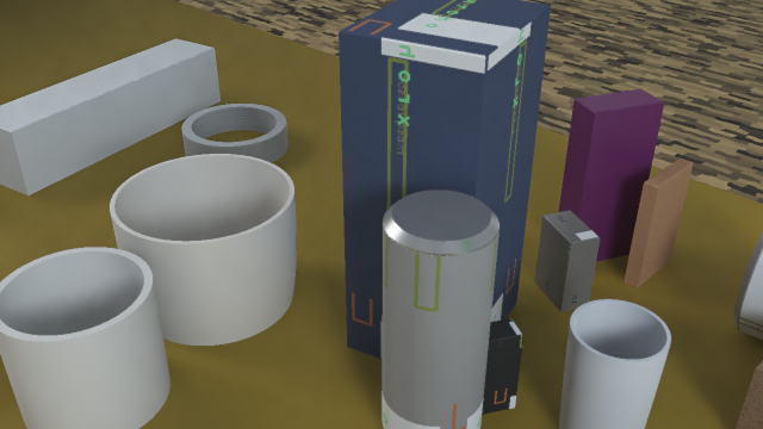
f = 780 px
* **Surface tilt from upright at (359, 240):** 0 degrees
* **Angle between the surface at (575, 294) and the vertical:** 0 degrees
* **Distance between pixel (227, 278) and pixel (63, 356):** 10 centimetres
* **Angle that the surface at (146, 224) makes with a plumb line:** 3 degrees
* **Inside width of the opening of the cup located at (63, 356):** 7 centimetres
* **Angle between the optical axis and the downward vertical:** 59 degrees
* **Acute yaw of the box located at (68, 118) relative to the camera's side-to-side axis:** 58 degrees
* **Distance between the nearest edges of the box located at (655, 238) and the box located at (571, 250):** 4 centimetres
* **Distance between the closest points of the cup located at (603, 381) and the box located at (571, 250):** 8 centimetres
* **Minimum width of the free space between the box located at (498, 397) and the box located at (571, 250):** 8 centimetres
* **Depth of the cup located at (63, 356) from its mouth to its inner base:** 6 centimetres
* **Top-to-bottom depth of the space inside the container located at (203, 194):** 8 centimetres
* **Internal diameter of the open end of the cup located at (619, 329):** 4 centimetres
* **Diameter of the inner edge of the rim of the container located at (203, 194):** 11 centimetres
